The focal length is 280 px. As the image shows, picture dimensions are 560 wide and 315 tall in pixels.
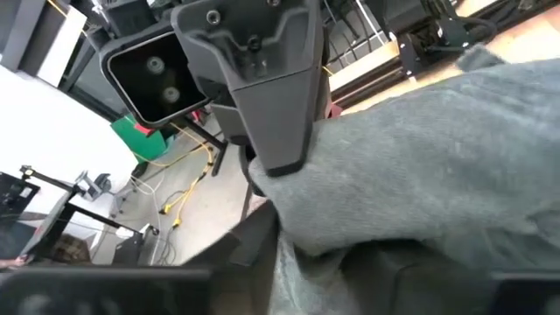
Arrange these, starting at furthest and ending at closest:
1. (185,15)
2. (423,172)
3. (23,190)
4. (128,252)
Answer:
(128,252) > (23,190) > (185,15) > (423,172)

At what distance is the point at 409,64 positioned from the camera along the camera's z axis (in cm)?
60.7

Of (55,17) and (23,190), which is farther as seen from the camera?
(55,17)

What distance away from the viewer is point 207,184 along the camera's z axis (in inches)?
129.11

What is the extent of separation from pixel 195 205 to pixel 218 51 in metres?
3.24

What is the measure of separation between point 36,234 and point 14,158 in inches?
70.12

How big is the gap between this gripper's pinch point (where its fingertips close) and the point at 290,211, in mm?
28

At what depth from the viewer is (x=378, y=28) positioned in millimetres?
998

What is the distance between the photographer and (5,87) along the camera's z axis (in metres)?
3.95

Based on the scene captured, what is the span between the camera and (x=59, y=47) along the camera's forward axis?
3868 millimetres

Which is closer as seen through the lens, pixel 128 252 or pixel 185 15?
pixel 185 15

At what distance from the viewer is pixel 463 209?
7.3 cm

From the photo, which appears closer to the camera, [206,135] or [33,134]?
[206,135]

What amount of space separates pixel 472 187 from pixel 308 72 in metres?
0.06

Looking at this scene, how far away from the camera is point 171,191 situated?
12.839ft

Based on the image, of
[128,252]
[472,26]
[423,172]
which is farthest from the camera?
[128,252]

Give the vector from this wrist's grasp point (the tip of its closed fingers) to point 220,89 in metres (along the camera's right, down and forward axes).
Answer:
(-0.041, -0.054, 0.032)

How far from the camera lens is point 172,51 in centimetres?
15.8

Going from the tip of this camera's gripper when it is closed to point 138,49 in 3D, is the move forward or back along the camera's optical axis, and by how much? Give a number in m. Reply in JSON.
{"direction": "forward", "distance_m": 0.042}

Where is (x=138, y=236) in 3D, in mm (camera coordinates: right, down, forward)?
(-1639, 871, 3208)

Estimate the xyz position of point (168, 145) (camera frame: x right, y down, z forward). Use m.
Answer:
(-2.185, -0.279, 5.412)

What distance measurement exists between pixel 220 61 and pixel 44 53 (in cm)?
520.2

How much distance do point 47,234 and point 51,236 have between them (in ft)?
0.15

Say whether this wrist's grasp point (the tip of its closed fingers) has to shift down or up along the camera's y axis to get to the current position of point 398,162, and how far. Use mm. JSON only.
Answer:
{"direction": "up", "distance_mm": 18}

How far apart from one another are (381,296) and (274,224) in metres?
0.04

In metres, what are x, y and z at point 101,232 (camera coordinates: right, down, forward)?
(-2.415, 0.964, 3.755)

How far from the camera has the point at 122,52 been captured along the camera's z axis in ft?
0.49
